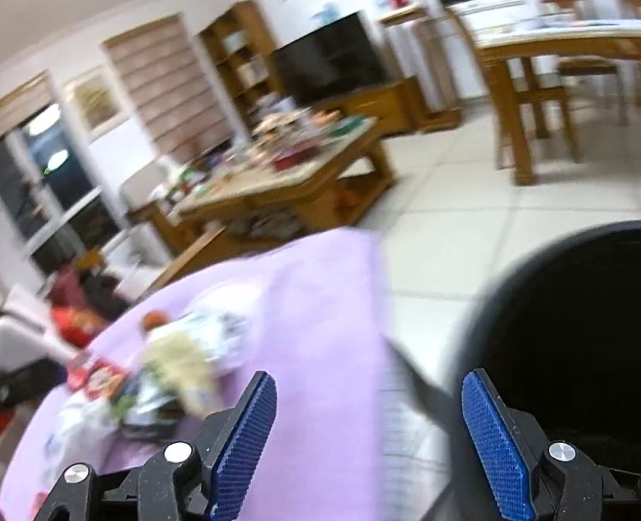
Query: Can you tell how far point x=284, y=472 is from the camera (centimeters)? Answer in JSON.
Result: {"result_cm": 19.0}
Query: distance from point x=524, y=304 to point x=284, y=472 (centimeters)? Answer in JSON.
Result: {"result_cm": 18.6}
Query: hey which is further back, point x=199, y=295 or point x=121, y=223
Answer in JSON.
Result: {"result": "point x=121, y=223"}
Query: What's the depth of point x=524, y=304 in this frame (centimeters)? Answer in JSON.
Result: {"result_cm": 21.5}
